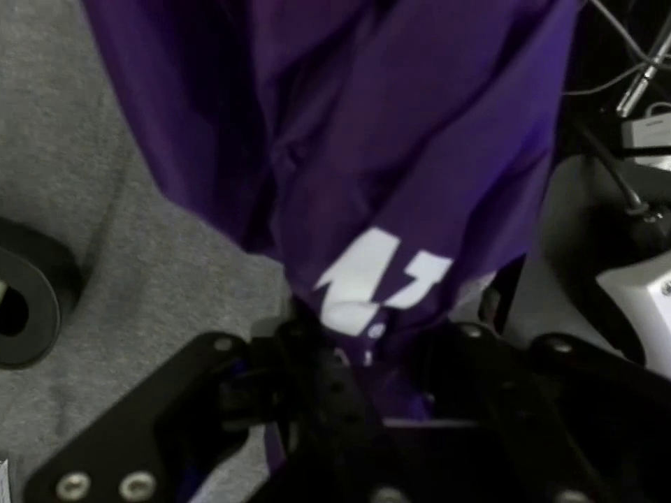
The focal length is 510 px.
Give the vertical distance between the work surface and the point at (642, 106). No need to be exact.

Its height is 0 inches.

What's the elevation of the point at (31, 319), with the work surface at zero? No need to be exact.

Its height is 2 inches.

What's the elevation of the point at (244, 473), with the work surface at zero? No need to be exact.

It's 0 inches up.

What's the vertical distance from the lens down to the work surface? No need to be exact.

The camera is at 13 inches.

